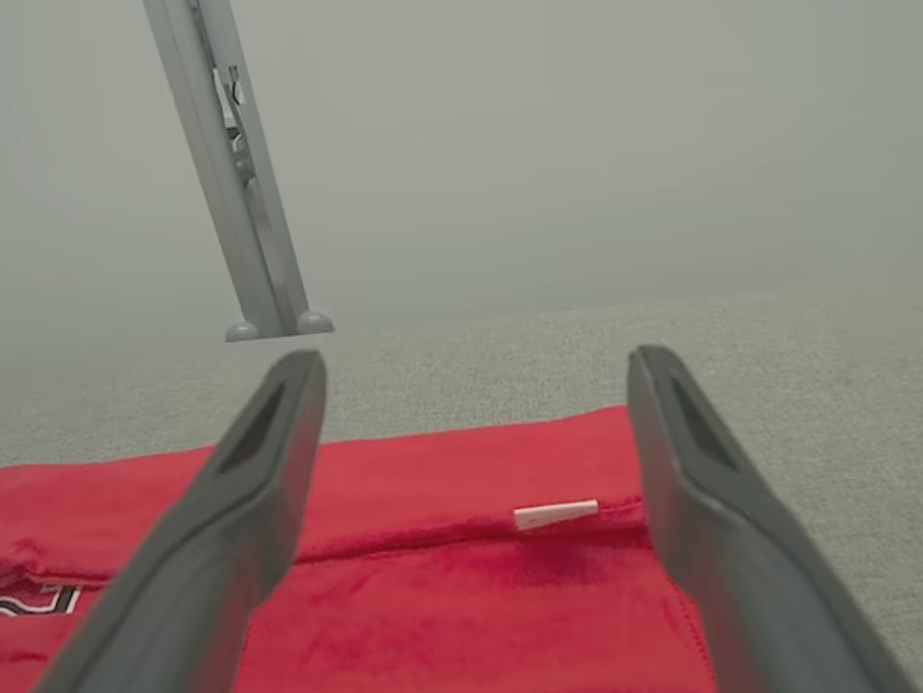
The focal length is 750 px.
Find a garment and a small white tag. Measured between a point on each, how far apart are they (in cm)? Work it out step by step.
Garment: pixel (470, 645), depth ≈ 22.3 cm
Small white tag: pixel (531, 516), depth ≈ 24.2 cm
Offset in the image plane ≈ 3.9 cm
Depth offset = 24.2 - 22.3 = 1.9 cm
Distance = √(offset in the image plane² + depth offset²) = √(3.9² + 1.9²) = 4.3 cm
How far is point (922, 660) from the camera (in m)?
0.217
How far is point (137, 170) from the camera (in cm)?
73.9
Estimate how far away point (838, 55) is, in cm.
64.4
